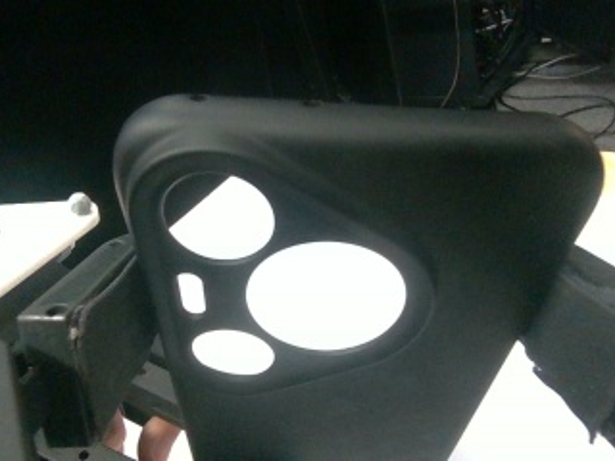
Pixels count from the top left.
<question>The spot at (323, 24) from the spot at (444, 135), distance, in cm?</question>
<answer>My estimate is 157.6 cm.</answer>
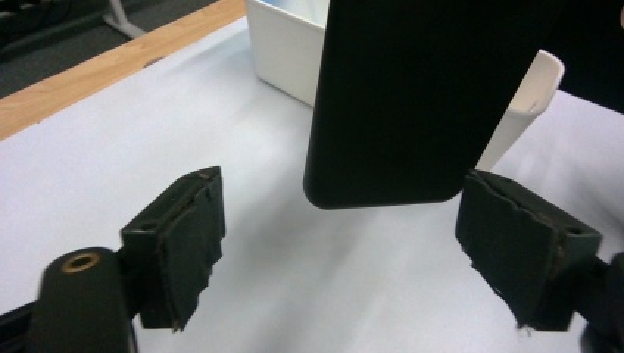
<question>The spot at (427, 302) from the box at pixel (287, 50), distance, in cm?</question>
<answer>My estimate is 24.6 cm.</answer>
